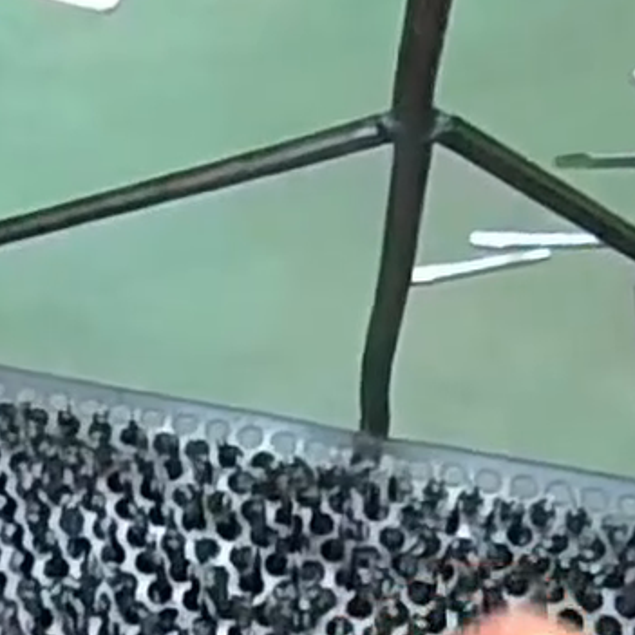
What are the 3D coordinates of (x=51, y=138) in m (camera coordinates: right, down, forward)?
(-0.135, -0.091, 0.616)

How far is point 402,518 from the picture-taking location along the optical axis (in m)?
0.409

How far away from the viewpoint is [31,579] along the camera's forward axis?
0.391m

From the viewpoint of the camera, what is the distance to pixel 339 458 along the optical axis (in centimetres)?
42.1

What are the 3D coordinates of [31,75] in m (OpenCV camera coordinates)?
(-0.148, -0.125, 0.628)

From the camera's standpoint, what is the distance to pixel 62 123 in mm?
619

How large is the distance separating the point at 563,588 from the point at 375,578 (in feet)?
0.195

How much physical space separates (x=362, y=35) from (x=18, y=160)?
190 millimetres

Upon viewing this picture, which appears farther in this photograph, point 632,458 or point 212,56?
point 212,56

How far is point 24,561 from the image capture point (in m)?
0.394

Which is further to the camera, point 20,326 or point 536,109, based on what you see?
point 536,109

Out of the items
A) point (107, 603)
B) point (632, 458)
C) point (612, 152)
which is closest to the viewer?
point (107, 603)

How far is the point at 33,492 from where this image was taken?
407 millimetres

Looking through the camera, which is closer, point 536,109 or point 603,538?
point 603,538

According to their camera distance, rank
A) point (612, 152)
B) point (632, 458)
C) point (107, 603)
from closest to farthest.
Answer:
point (107, 603), point (632, 458), point (612, 152)

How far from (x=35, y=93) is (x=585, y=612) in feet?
1.267

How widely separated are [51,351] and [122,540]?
0.153 m

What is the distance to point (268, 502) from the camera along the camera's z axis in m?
0.411

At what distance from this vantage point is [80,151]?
0.616 metres

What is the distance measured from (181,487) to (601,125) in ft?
1.002

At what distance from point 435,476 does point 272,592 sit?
0.227ft

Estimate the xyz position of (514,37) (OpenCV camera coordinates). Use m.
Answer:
(0.098, -0.140, 0.628)

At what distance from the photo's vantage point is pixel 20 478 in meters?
0.409
